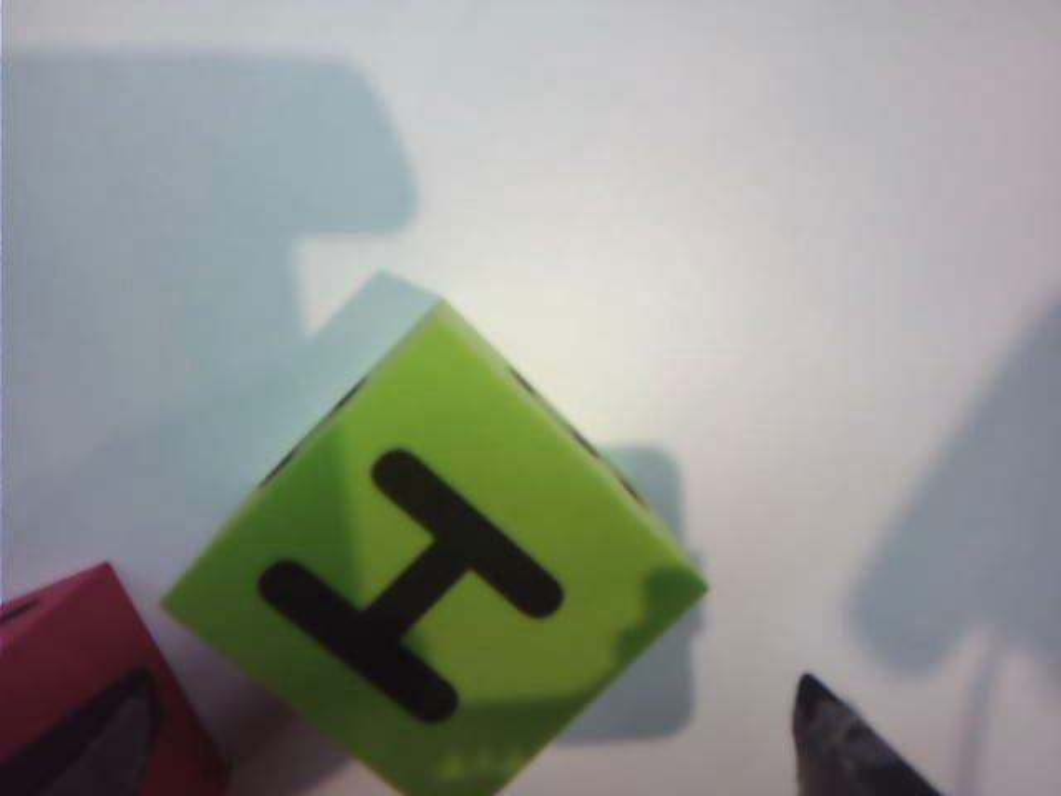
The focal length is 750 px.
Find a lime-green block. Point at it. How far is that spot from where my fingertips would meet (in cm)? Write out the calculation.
Where the fingertips would meet: pixel (471, 701), depth ≈ 9.5 cm
Lime-green block: pixel (443, 572), depth ≈ 9.8 cm
Ahead = object depth − fingertip depth = 9.8 − 9.5 = 0.3 cm
Right of the fingertips ≈ -0.4 cm
Down from the fingertips ≈ -1.5 cm
Total distance = √(ahead² + right² + down²) = √(0.3² + (-0.4)² + (-1.5)²) = 1.6 cm
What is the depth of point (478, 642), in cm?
10.0
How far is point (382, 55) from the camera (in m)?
0.131
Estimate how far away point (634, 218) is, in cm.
14.1
